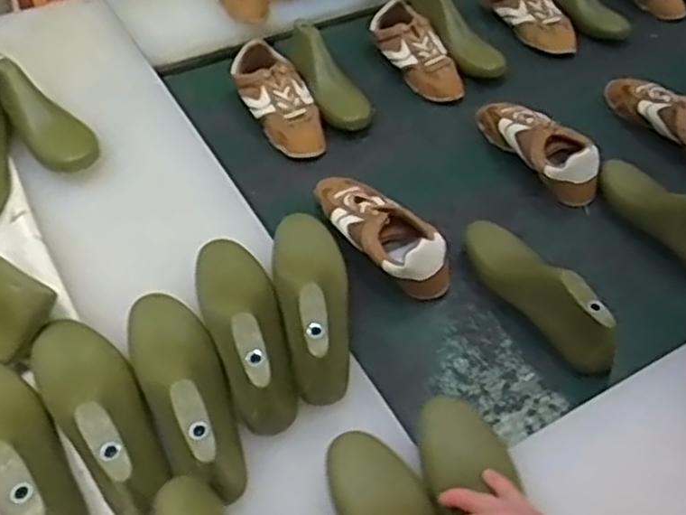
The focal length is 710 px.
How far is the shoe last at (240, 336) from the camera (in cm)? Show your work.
Edges: (219, 239), (275, 434)
Physical size across the line of sight ≈ 20.5 cm
Apparent size = sqrt((275 - 219)^2 + (434 - 239)^2) = 203 px
Depth = focal length * physical size / apparent size = 710 * 20.5 / 203 = 71.7 cm
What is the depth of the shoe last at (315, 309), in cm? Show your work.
Edges: (295, 213), (338, 401)
Physical size across the line of sight ≈ 20.4 cm
Apparent size = sqrt((338 - 295)^2 + (401 - 213)^2) = 193 px
Depth = focal length * physical size / apparent size = 710 * 20.4 / 193 = 75.0 cm
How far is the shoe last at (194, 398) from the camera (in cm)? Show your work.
Edges: (149, 293), (230, 503)
Physical size across the line of sight ≈ 21.3 cm
Apparent size = sqrt((230 - 149)^2 + (503 - 293)^2) = 225 px
Depth = focal length * physical size / apparent size = 710 * 21.3 / 225 = 67.2 cm
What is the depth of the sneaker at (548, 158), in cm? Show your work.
Edges: (484, 105), (594, 198)
Physical size across the line of sight ≈ 21.3 cm
Apparent size = sqrt((594 - 484)^2 + (198 - 105)^2) = 144 px
Depth = focal length * physical size / apparent size = 710 * 21.3 / 144 = 105.0 cm
